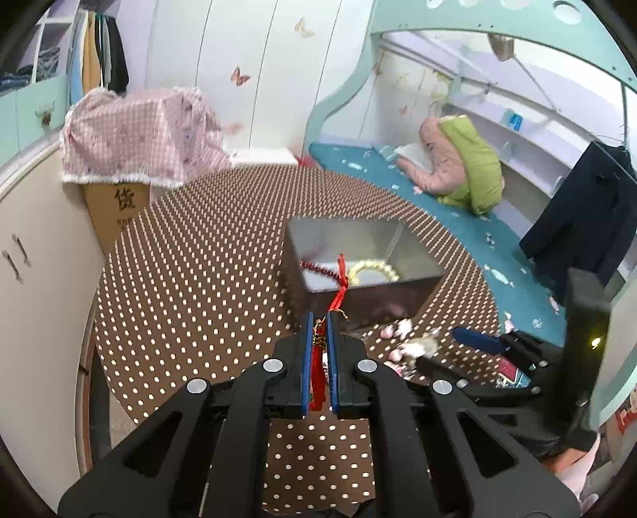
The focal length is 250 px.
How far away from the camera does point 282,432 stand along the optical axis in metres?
0.148

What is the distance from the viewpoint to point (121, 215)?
2.599 feet

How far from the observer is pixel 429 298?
0.934ft

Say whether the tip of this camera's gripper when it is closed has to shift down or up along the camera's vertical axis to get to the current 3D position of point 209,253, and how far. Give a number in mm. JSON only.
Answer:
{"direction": "up", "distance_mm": 38}

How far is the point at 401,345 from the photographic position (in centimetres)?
20.9

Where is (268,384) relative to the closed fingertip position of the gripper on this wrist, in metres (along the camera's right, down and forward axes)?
(-0.016, 0.006, -0.060)

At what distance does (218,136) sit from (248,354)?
130.1 cm

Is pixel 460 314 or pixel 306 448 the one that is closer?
pixel 306 448

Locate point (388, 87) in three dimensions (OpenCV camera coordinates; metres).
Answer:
(0.505, -1.222, 1.410)

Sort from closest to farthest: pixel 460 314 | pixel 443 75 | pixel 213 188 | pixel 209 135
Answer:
1. pixel 460 314
2. pixel 213 188
3. pixel 209 135
4. pixel 443 75

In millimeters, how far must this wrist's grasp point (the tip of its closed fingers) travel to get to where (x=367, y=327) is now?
124

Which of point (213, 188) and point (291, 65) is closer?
point (213, 188)

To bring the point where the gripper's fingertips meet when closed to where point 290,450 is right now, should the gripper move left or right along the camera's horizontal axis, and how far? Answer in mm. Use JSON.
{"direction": "left", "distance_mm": 20}

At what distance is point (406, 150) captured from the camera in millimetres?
1424

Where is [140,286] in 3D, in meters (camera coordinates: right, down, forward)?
(-0.194, 0.032, 0.214)

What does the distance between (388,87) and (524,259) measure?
1.458 meters

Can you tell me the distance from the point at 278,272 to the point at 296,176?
27.0 centimetres

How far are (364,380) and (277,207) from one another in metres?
0.336

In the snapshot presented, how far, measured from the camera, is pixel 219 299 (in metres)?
0.229

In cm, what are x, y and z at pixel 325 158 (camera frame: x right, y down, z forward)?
(4.2, -58.7, 139.0)

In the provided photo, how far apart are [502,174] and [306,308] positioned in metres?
1.788

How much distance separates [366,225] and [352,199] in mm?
186

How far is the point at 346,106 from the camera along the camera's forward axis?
1.454m

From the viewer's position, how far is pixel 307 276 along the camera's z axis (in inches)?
10.79

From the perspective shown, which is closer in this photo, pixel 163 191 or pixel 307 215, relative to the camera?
pixel 307 215

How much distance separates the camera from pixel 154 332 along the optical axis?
183 mm

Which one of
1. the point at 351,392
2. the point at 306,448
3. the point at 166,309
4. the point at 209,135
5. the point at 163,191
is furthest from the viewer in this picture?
the point at 209,135
